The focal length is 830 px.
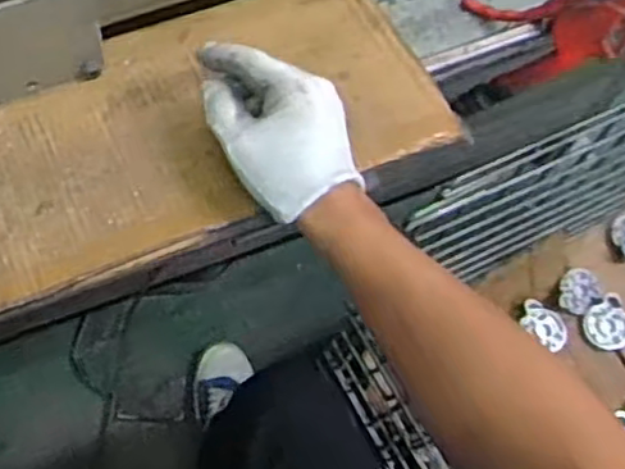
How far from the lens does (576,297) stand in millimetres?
1317

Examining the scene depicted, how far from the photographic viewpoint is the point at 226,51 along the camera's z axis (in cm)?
54.6

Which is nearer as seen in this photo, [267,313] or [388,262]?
[388,262]

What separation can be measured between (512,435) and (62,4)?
396 millimetres

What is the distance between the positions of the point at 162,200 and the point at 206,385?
737 mm

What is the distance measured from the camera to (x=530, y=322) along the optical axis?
50.52 inches

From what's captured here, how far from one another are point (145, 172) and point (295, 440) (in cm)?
35.6

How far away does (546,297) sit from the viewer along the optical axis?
1.301m

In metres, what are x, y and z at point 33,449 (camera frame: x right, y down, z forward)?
(-0.435, 0.336, 1.254)

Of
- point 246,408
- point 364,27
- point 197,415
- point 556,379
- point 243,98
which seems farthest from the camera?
point 197,415

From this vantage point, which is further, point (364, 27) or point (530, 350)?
point (364, 27)

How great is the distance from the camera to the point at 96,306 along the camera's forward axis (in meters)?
1.282

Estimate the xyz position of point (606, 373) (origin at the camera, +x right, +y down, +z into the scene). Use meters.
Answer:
(0.435, 0.209, 1.302)

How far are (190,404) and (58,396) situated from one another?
0.691ft

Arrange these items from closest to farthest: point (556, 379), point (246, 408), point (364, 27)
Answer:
point (556, 379) → point (364, 27) → point (246, 408)

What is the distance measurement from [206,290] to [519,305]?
476 mm

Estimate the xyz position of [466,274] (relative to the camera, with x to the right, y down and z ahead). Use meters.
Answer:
(0.215, 0.058, 1.208)

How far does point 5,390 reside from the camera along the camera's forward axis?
125.8 cm

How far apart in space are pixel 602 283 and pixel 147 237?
0.981 meters

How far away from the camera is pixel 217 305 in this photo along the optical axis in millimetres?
1321

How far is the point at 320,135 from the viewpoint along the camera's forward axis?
1.708ft

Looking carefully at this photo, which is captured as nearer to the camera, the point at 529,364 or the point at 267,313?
the point at 529,364

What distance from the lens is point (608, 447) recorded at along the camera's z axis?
457mm
